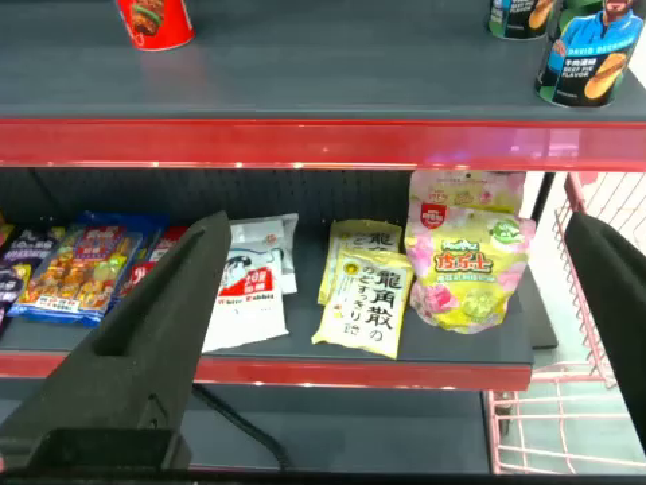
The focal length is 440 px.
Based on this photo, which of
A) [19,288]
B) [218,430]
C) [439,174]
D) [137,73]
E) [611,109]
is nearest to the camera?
[611,109]

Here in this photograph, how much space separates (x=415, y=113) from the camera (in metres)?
0.354

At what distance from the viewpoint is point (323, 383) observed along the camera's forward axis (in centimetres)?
69.0

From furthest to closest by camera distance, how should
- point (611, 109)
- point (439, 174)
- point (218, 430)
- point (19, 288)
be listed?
point (218, 430) → point (19, 288) → point (439, 174) → point (611, 109)

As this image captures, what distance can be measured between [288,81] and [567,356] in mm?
1134

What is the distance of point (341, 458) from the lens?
0.953 meters

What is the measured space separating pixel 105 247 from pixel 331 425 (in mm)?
605

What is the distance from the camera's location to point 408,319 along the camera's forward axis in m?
0.705

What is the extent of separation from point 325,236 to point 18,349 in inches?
20.91

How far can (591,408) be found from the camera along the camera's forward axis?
1.038 metres

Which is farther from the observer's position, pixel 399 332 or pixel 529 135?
pixel 399 332

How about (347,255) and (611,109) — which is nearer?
(611,109)

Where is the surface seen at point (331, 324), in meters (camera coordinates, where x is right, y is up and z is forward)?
(0.014, -0.128, 0.690)

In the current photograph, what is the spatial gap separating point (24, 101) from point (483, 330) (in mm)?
642

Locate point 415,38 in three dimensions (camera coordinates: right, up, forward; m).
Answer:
(0.101, 0.223, 0.473)

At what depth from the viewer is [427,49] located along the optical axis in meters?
0.448

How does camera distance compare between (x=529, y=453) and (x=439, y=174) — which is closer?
(x=439, y=174)

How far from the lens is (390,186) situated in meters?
0.788

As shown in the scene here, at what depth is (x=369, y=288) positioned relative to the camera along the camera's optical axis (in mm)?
724

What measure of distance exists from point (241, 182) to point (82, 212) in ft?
1.098

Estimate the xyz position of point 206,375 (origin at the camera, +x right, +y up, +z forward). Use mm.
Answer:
(-183, -210, 711)

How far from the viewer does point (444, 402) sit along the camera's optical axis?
1.007 m

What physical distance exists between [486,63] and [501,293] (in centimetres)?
34.3
